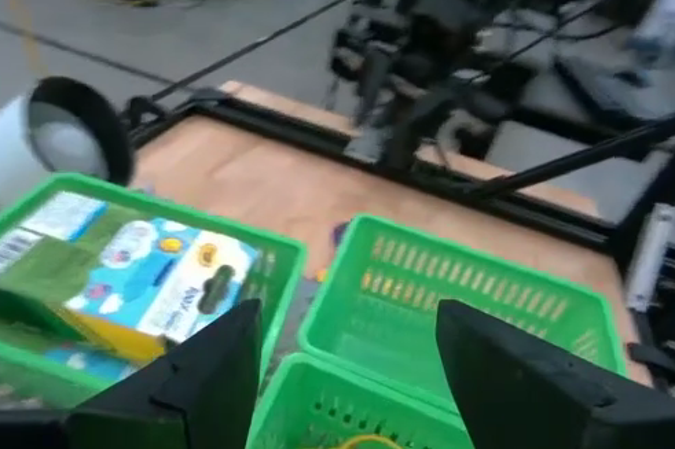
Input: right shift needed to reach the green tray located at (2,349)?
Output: nope
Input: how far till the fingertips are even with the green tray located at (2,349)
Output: 4.3 cm along the approach axis.
